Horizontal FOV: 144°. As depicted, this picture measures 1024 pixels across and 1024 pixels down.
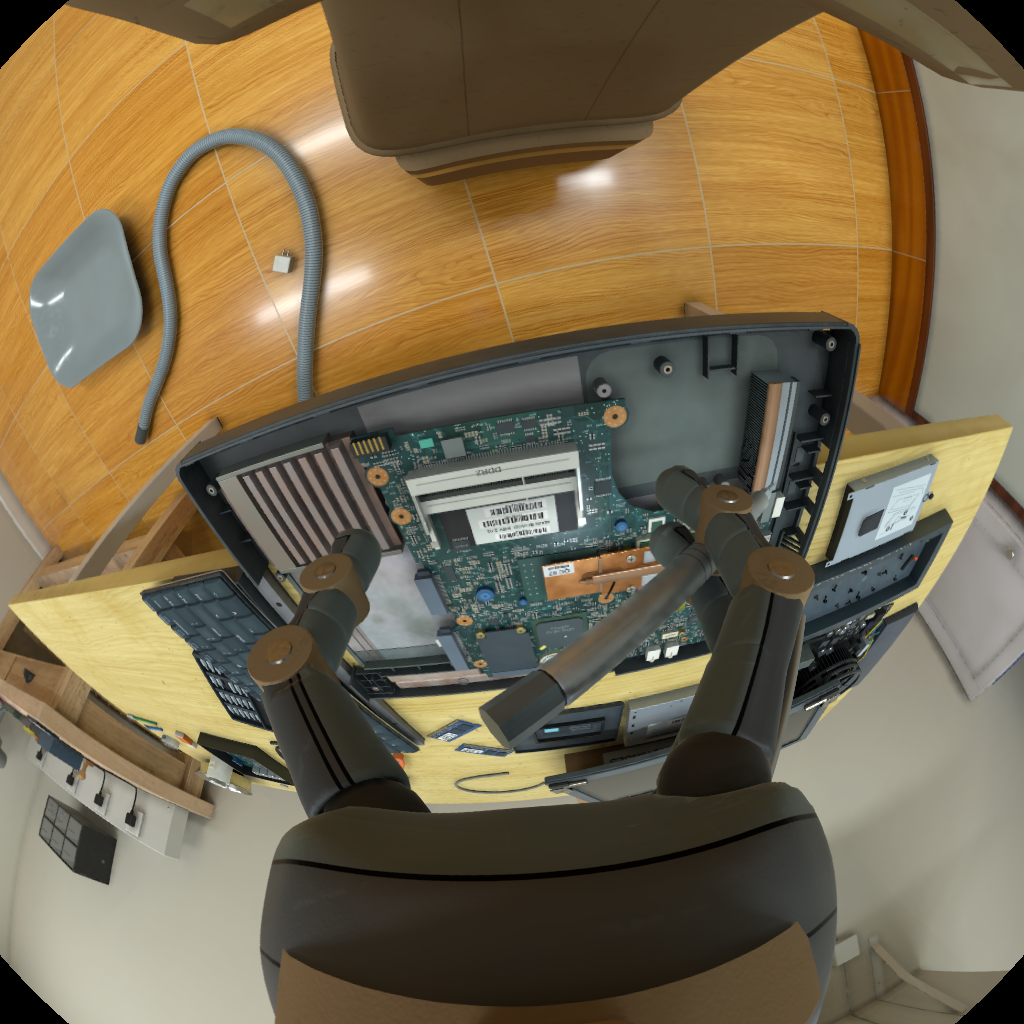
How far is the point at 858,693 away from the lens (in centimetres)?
71.5

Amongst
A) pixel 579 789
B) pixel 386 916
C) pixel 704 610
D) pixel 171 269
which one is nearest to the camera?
pixel 386 916

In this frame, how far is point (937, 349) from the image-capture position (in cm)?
61.1

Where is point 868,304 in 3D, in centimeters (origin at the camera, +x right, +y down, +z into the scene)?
(102.8, -59.8, 74.7)

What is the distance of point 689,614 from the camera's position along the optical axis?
0.257 m

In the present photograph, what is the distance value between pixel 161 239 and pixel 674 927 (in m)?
1.225

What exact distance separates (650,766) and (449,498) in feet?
1.278

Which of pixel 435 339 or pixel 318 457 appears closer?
pixel 318 457

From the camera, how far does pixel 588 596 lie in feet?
0.774

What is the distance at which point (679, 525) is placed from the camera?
11.7cm

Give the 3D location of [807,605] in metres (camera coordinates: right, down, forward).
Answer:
(0.258, 0.081, 0.285)

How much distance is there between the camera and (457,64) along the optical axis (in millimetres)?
204

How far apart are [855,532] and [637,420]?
204mm

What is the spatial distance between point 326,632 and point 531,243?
2.863 ft

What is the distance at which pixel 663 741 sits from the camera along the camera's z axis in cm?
44.4

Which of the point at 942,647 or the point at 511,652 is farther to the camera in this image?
the point at 942,647

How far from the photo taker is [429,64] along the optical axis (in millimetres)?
200

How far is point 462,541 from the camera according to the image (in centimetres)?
20.3

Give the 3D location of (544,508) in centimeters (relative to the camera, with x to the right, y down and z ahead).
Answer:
(1.5, -0.2, 19.3)

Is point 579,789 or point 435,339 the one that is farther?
point 435,339

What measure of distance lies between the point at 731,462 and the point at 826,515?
0.110m

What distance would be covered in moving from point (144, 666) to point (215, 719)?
140mm

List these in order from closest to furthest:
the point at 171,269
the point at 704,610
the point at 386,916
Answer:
the point at 386,916 → the point at 704,610 → the point at 171,269
